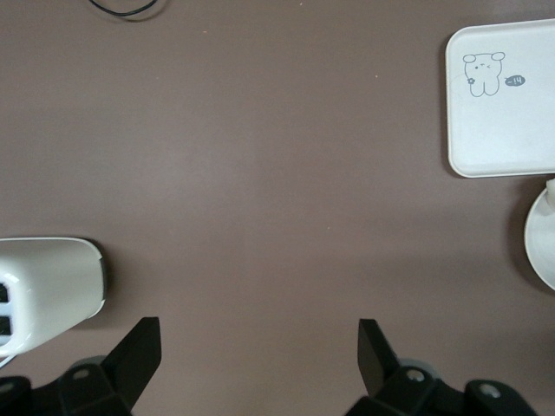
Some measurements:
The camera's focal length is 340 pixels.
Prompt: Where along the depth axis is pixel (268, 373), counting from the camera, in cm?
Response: Around 55.8 centimetres.

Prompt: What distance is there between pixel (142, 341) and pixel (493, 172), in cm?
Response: roughly 54.4 centimetres

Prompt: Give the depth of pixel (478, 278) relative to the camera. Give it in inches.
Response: Roughly 20.6 inches from the viewpoint.

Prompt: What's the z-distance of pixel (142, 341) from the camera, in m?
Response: About 0.132 metres from the camera.

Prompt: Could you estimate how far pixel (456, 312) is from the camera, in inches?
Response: Roughly 20.8 inches.

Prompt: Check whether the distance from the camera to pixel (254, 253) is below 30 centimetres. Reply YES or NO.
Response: NO

